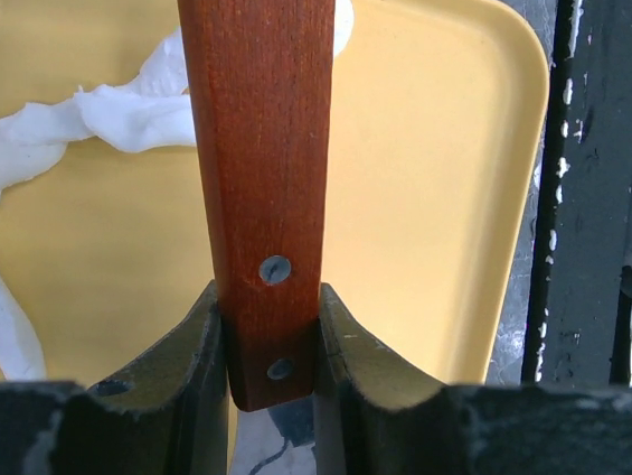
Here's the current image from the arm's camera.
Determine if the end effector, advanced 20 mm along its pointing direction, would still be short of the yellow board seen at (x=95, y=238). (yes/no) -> yes
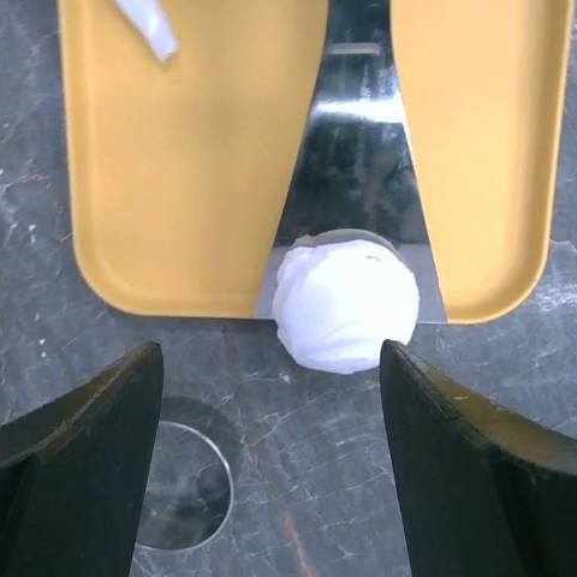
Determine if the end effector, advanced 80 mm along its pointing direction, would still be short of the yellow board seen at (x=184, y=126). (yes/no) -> yes
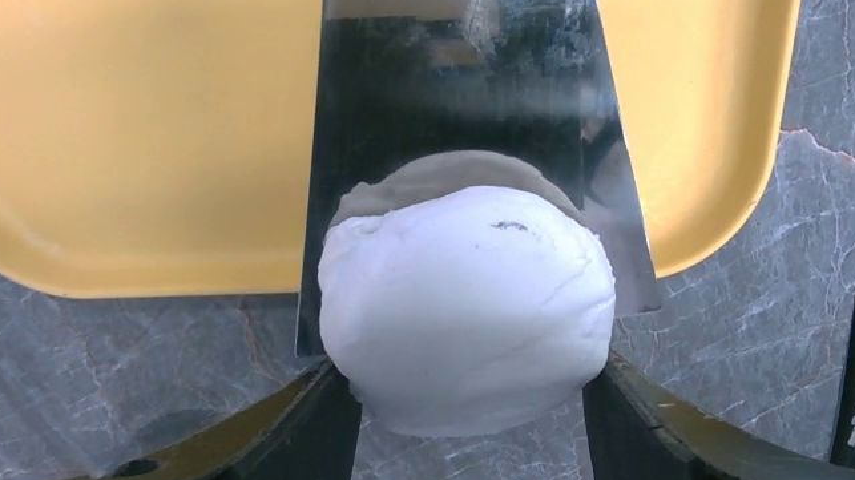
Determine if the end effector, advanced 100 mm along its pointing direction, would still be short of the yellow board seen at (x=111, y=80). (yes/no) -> no
